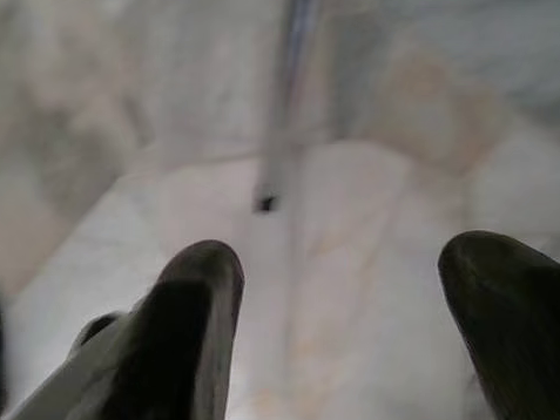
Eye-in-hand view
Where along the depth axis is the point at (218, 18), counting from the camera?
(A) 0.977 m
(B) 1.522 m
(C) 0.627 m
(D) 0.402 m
C
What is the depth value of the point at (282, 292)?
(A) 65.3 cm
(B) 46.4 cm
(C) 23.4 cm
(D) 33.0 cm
A
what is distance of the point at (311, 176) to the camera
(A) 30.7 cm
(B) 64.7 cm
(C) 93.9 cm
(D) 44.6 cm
B
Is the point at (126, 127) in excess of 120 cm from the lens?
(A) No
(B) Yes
A
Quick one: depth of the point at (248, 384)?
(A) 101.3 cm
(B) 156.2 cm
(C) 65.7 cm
C
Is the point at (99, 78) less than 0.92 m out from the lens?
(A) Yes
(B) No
A
